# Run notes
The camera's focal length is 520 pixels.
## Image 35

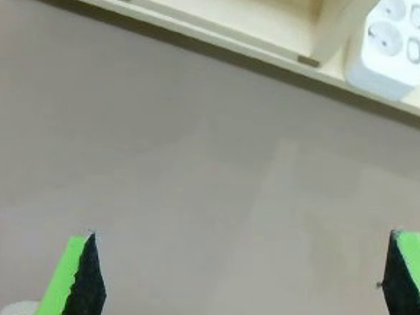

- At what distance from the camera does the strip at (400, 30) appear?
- About 18.8 inches.
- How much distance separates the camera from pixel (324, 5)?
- About 19.2 inches.
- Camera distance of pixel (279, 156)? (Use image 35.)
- About 20.5 inches.
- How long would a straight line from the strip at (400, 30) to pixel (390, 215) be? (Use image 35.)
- About 7.5 inches.
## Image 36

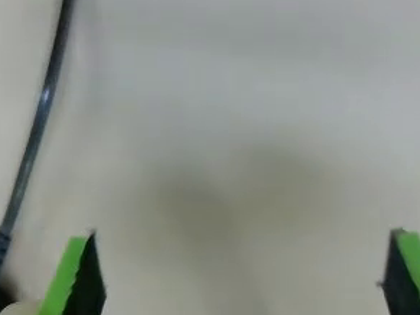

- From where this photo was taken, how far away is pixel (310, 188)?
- About 10.2 inches.
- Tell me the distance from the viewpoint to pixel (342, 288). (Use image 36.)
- About 10.5 inches.
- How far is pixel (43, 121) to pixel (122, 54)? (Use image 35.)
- About 4.1 inches.
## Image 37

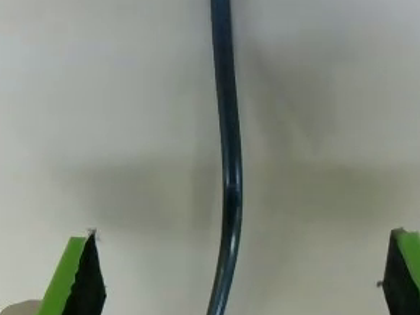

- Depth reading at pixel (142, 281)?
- About 8.4 inches.
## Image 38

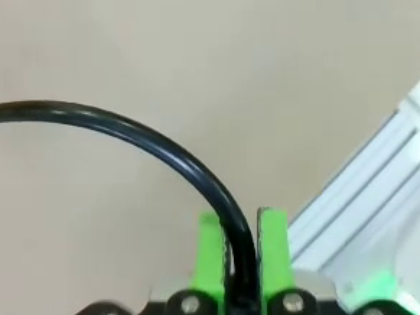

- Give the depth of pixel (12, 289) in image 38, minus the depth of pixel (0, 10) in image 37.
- 7.4 inches.
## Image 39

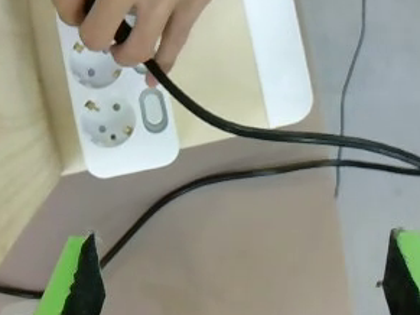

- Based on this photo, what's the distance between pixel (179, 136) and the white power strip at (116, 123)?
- About 2.5 inches.
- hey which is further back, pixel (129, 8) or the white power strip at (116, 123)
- The white power strip at (116, 123).
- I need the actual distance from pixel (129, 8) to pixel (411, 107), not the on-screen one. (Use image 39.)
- About 52.3 inches.
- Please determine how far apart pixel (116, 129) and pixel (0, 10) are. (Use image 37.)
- About 2.5 inches.
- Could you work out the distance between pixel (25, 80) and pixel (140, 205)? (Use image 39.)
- About 6.8 inches.
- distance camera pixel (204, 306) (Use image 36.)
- About 10.8 inches.
